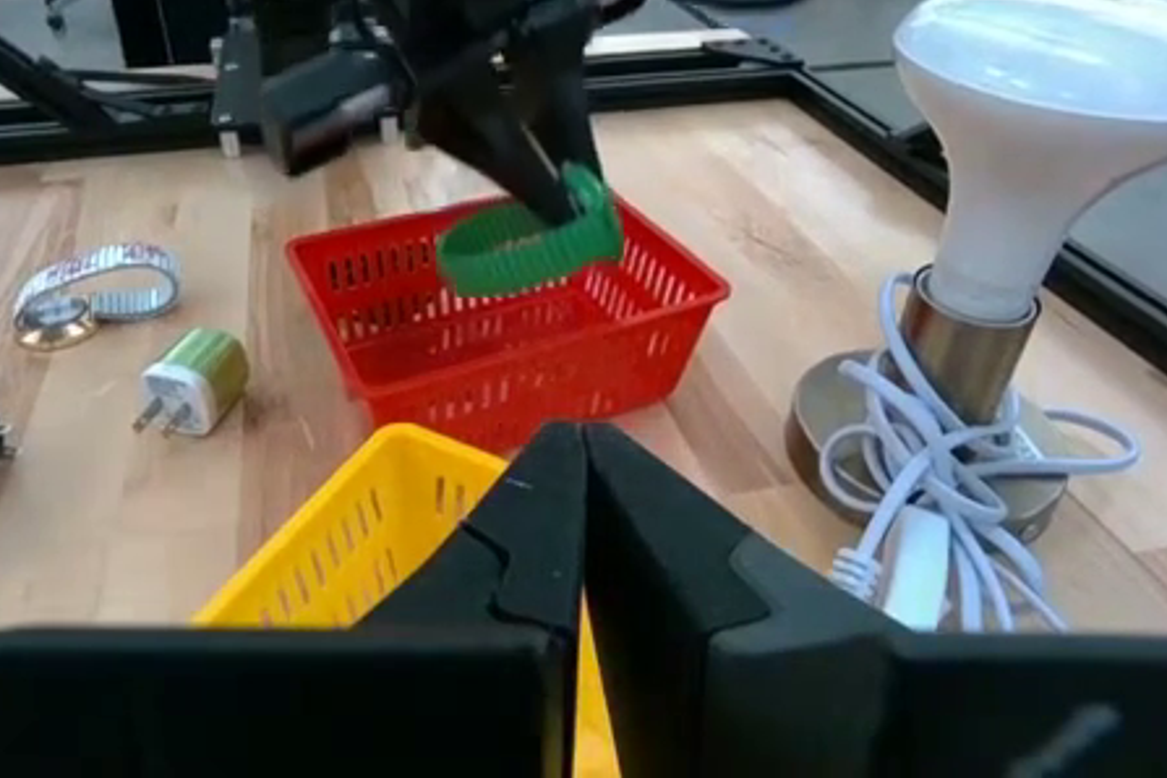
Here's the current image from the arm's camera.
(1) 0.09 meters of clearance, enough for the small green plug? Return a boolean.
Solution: true
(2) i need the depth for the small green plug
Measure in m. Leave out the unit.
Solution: 0.331
